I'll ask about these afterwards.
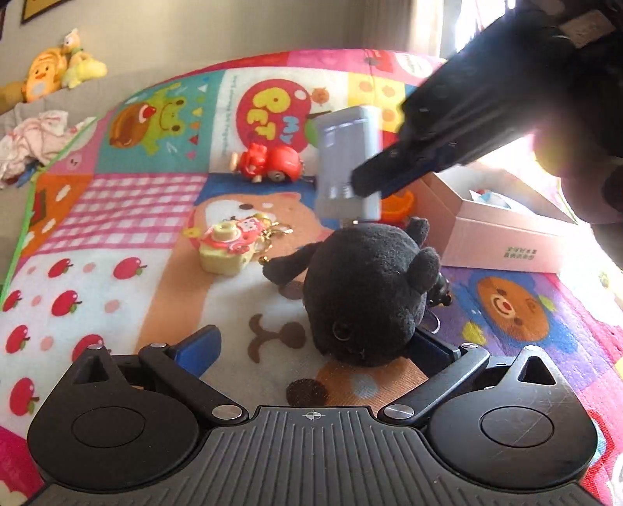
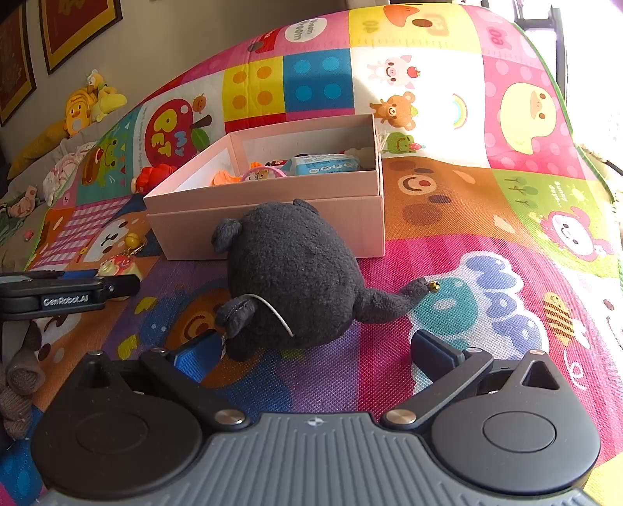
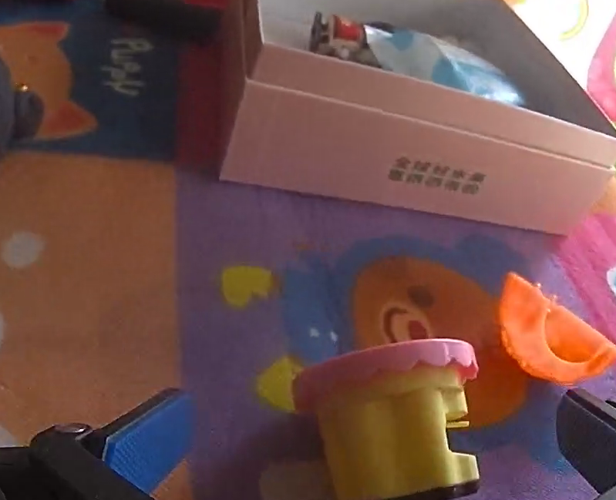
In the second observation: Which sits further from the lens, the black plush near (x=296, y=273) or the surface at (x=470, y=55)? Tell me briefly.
The surface at (x=470, y=55) is further away.

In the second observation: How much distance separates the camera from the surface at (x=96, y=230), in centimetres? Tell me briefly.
Somewhere near 37.2 centimeters.

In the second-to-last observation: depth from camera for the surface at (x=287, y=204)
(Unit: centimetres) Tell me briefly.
Its depth is about 14.5 centimeters.

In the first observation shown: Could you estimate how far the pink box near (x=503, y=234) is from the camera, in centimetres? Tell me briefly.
About 23.6 centimeters.

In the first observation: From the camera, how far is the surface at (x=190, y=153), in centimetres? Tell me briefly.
About 38.9 centimeters from the camera.

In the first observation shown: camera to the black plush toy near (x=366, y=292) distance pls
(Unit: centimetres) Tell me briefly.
Around 12.2 centimeters.

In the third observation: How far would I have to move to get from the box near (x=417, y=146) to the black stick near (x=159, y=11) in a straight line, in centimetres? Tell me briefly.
Approximately 19.8 centimeters.

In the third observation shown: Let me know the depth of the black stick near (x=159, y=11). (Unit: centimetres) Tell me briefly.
Depth: 33.6 centimeters.

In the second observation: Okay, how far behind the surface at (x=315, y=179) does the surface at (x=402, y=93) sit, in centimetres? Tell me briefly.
16.6 centimeters more distance.

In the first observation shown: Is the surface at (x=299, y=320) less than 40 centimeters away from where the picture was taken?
yes

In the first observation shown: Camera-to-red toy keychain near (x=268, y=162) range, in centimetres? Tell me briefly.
Somewhere near 36.3 centimeters.

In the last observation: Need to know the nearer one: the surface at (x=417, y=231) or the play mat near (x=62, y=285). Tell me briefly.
The play mat near (x=62, y=285) is closer to the camera.

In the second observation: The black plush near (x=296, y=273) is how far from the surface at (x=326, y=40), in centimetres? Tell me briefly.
Somewhere around 40.4 centimeters.

